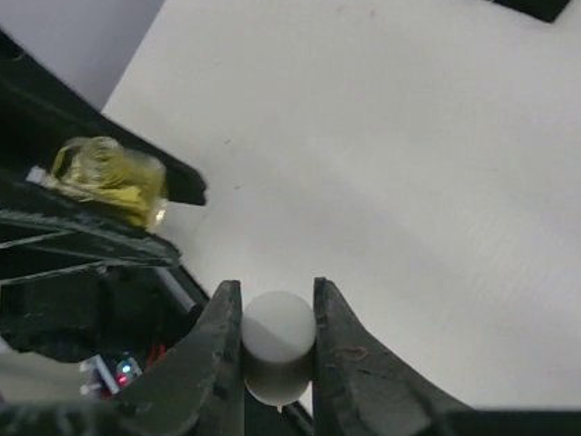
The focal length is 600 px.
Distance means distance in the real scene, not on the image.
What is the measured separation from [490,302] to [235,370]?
30.5 cm

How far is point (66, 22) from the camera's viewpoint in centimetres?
67.3

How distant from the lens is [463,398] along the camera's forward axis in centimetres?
35.8

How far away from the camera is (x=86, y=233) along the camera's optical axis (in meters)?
0.193

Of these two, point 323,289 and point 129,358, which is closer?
point 323,289

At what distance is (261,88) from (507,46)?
222 millimetres

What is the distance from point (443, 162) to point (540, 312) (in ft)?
0.391

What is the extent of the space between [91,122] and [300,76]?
1.101 feet

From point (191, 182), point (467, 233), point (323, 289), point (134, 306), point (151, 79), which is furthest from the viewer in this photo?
point (151, 79)

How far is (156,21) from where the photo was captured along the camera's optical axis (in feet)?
2.224

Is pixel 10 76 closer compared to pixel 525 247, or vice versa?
pixel 10 76

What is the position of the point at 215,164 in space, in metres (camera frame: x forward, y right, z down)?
(0.552, -0.069, -0.049)

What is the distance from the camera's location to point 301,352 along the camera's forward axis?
11.2 centimetres

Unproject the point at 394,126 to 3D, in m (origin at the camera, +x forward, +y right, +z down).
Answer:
(0.440, 0.076, -0.068)

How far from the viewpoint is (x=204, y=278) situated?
0.523 meters

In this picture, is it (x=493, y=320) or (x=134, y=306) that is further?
(x=134, y=306)

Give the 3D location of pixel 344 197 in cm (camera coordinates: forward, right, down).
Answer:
(45.2, 4.1, -1.5)

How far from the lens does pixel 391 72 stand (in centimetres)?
45.3

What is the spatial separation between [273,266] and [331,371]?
39.0 cm

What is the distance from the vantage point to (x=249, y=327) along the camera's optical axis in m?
0.115

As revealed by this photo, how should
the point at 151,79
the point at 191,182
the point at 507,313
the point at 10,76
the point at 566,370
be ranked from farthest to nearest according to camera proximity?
the point at 151,79 > the point at 507,313 > the point at 566,370 > the point at 191,182 > the point at 10,76

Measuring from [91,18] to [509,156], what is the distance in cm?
51.7

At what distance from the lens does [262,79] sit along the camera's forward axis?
541mm
